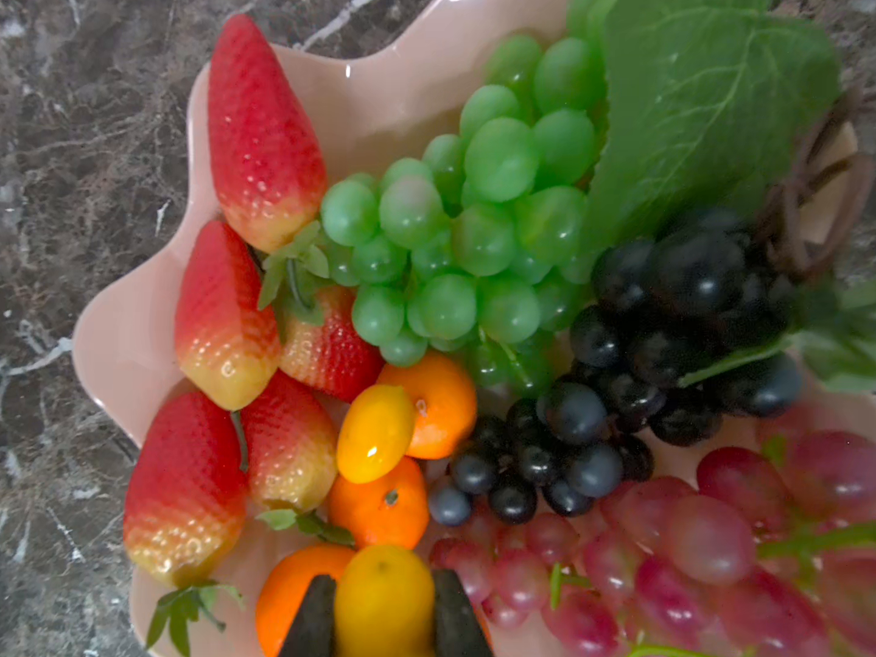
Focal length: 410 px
To tow the leaf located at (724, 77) over to the yellow oval fruit located at (375, 434), which way should the robot drag it, right or left? left
If this picture were rotated 90 degrees counterclockwise, which of the leaf or the yellow oval fruit located at (375, 434) would be further left? the leaf
Which half of the photo, right or left, would you crop off to keep the leaf? left
